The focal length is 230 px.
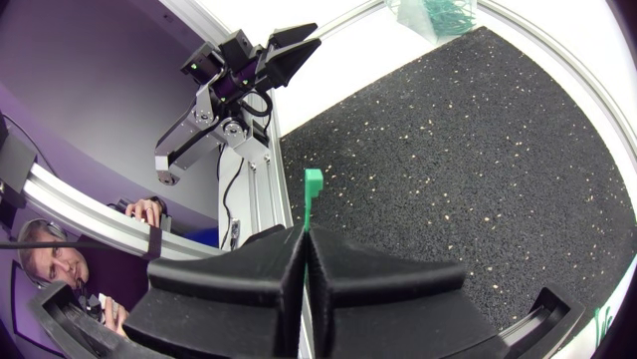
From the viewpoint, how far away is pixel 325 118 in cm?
47.3

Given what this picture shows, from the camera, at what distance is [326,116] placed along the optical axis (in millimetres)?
474

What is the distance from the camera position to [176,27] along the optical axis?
198.3cm

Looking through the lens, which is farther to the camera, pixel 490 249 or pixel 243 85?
pixel 243 85

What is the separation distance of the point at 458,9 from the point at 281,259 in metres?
0.554

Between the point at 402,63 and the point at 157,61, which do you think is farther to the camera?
the point at 157,61

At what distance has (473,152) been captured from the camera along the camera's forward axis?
27.2cm

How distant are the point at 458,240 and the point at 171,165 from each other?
0.563 meters

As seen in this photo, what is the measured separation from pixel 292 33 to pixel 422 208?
349 mm

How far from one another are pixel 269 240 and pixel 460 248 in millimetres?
273

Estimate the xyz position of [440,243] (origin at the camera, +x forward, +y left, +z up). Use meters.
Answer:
(0.251, -0.173, -0.100)

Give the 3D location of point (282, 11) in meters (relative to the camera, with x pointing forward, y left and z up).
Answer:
(0.603, 0.088, 0.506)

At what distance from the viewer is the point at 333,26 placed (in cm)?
64.5

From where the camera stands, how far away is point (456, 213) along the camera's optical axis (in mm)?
255

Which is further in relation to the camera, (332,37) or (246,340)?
(332,37)

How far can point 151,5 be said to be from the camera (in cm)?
162.4

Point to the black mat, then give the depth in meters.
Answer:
[478,150], 0.268 meters

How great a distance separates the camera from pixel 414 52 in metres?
0.434
